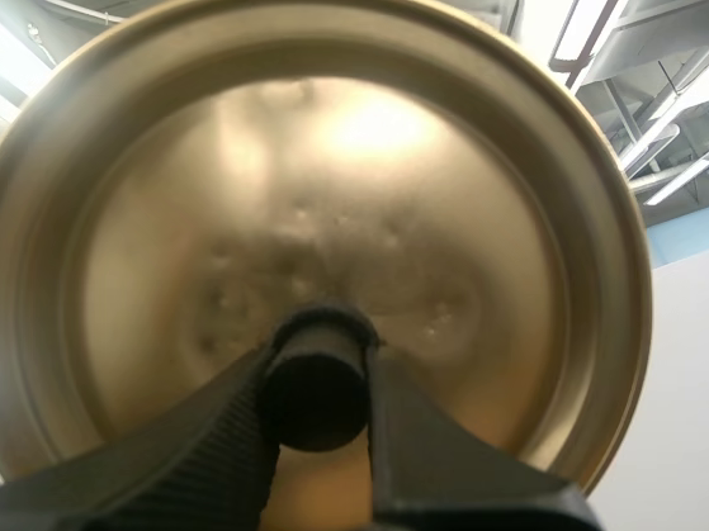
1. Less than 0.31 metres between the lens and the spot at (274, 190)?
Yes.
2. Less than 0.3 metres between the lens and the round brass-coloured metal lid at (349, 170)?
Yes.
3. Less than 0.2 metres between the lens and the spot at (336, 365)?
Yes.
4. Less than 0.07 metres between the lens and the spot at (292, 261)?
No.
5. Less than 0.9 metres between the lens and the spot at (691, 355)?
Yes.
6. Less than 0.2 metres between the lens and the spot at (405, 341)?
Yes.
